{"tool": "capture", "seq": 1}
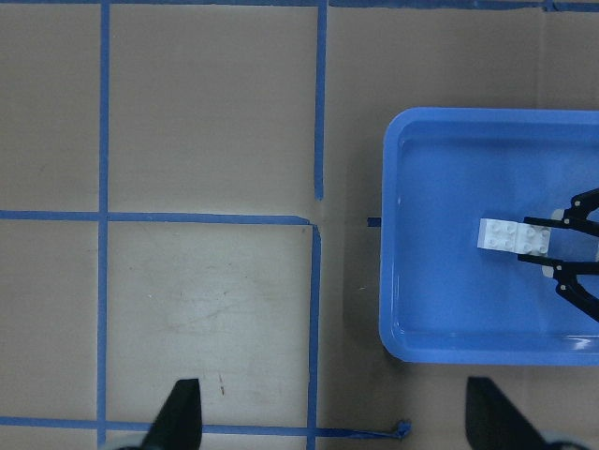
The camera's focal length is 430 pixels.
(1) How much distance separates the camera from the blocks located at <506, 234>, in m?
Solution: about 0.459 m
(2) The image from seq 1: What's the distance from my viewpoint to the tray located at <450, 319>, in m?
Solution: about 0.484 m
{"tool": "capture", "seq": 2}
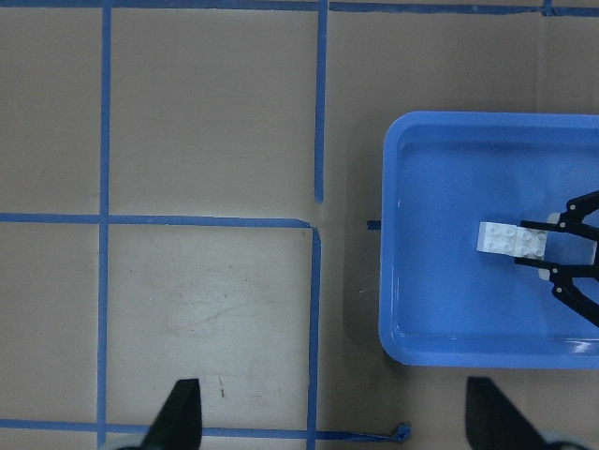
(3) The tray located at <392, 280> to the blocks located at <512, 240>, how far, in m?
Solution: about 0.135 m
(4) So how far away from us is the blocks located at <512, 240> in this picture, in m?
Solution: about 0.460 m
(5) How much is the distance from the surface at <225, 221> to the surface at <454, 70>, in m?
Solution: about 0.304 m
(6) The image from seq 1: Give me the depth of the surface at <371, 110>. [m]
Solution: about 0.480 m
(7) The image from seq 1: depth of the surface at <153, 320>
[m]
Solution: about 0.494 m
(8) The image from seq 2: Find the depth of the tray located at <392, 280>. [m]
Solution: about 0.454 m
